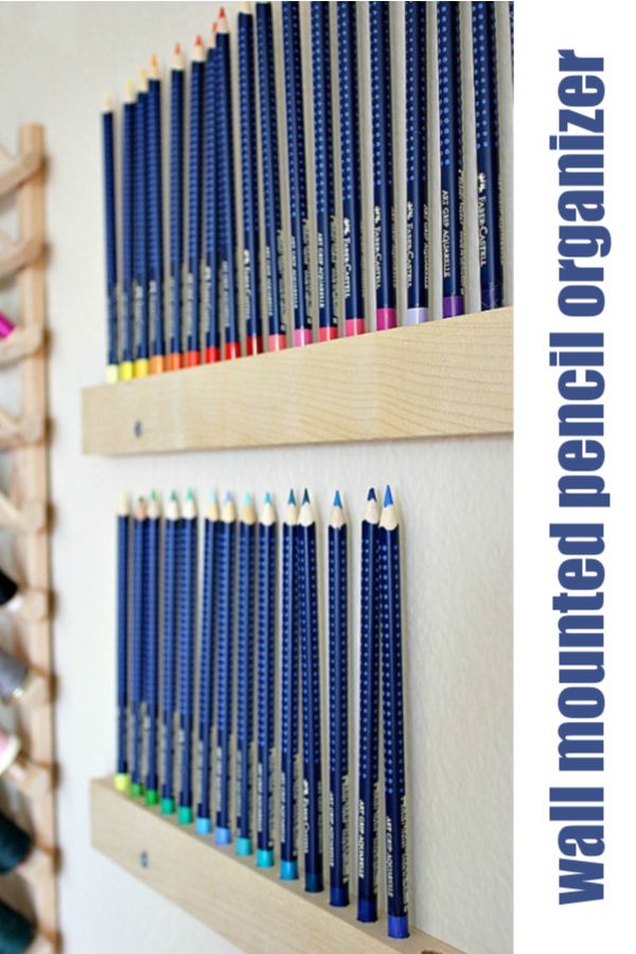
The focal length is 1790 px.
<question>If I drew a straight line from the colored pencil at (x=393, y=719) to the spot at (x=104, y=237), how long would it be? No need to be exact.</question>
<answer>About 37 centimetres</answer>
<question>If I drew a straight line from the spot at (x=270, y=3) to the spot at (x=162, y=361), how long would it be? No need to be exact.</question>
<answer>About 19 centimetres</answer>
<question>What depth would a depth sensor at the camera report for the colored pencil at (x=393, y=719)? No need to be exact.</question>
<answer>About 72 centimetres</answer>
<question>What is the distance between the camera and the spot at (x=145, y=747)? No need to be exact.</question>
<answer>About 93 centimetres</answer>
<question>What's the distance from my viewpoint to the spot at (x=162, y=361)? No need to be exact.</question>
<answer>About 90 centimetres</answer>
